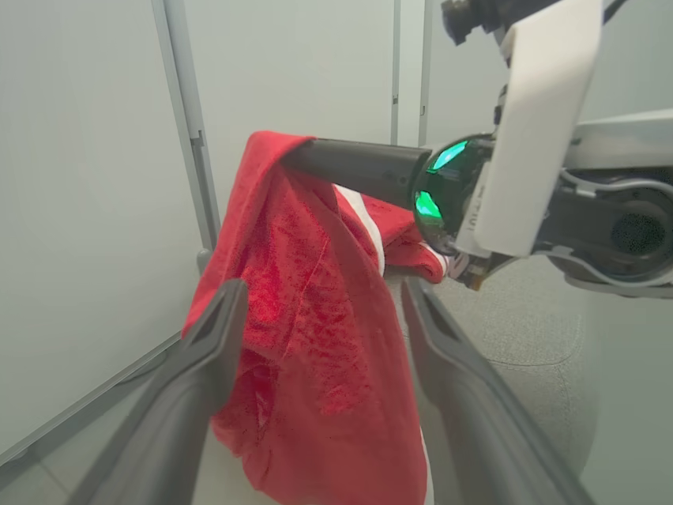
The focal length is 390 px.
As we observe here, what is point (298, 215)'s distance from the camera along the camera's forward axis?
0.185 metres

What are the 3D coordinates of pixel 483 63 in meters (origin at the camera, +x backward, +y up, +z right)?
(-1.328, 0.648, 0.503)

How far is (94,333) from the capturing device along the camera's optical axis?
0.715 m

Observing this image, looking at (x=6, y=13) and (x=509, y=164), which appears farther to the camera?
(x=6, y=13)

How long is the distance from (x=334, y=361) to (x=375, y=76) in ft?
4.651

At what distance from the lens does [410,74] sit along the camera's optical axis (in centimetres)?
147.6

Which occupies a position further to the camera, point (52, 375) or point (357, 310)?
point (52, 375)

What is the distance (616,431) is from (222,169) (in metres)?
0.970

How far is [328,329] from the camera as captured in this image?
188 mm

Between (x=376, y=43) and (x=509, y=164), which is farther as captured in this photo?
(x=376, y=43)

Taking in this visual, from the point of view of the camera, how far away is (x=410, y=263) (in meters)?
0.479

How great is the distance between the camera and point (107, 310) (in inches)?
28.74

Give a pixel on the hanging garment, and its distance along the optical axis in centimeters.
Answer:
[314,332], 18.9 centimeters

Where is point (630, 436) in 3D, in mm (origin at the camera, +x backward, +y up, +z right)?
(-660, -326, 521)

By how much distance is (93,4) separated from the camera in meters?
0.612

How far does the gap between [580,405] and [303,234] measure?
1.204 feet

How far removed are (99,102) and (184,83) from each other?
19.6cm

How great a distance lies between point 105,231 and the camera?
70.2cm
